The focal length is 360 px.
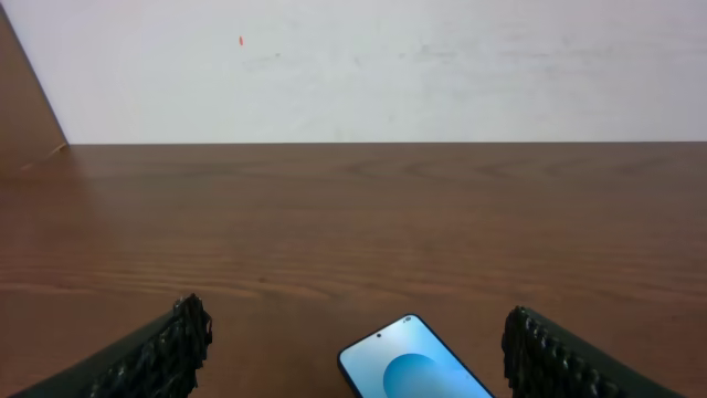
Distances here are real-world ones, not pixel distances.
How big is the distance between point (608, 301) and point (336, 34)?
0.471 meters

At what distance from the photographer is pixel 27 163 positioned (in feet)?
1.879

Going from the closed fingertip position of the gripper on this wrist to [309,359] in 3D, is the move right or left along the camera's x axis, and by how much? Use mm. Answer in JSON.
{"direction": "left", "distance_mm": 34}

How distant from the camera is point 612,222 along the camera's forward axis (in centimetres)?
40.6

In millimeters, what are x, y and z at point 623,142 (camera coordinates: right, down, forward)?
(450, -96, 598)

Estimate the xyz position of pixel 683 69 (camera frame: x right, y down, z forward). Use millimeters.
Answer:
(495, -197, 538)

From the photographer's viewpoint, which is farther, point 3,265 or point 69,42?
point 69,42

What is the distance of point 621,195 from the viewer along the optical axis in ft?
1.500

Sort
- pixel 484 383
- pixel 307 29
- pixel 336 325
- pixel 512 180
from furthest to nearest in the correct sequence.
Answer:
pixel 307 29, pixel 512 180, pixel 336 325, pixel 484 383

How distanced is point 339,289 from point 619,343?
0.227 metres

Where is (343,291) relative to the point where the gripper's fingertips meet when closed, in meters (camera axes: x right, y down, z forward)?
(-0.011, 0.050, 0.232)

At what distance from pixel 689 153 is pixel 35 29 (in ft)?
3.382

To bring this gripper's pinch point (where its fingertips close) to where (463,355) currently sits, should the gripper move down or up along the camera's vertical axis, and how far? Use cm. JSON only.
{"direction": "down", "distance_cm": 8.4}

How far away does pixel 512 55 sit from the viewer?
0.536 meters

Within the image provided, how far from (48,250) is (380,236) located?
362 millimetres

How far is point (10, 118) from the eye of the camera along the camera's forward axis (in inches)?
21.53

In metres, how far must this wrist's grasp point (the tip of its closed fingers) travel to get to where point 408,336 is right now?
0.194

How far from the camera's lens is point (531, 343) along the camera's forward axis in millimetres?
82

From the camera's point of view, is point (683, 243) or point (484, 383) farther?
point (683, 243)

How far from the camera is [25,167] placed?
564mm

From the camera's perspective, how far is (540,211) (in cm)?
42.9

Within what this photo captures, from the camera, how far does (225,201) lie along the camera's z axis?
1.514 ft

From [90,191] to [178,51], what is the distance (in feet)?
0.802

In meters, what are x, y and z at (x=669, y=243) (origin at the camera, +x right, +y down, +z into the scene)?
(0.329, 0.047, 0.372)

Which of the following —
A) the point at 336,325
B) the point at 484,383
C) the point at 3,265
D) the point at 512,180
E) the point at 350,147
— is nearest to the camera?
the point at 484,383

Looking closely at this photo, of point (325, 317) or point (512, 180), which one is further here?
point (512, 180)

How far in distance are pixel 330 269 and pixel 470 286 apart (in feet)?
0.432
